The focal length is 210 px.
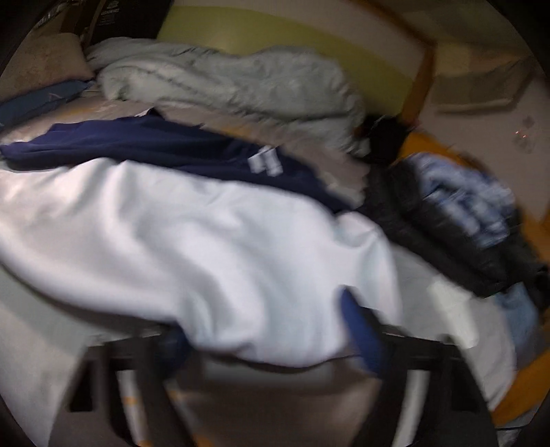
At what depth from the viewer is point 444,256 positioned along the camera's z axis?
21.5cm

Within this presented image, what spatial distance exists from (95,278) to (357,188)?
412mm

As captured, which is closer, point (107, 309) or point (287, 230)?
point (107, 309)

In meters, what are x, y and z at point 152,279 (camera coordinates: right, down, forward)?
(-0.067, 0.026, 0.102)

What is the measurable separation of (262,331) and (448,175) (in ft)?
0.921

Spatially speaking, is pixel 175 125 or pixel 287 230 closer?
pixel 287 230

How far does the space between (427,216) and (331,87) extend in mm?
574

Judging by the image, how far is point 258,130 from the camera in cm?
54.2

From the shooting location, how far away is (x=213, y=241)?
0.137 m

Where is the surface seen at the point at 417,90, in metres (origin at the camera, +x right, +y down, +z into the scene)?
(0.845, -0.826, 0.800)

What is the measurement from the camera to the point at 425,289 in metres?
0.185

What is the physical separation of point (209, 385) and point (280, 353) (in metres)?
0.044

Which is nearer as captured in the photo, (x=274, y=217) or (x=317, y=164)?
(x=274, y=217)

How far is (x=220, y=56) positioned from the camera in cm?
59.0

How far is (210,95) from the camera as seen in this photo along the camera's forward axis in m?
0.558

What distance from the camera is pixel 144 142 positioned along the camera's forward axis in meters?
0.219

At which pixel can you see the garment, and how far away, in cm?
(206, 248), 13.3 cm

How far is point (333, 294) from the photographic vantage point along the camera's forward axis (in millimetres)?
123
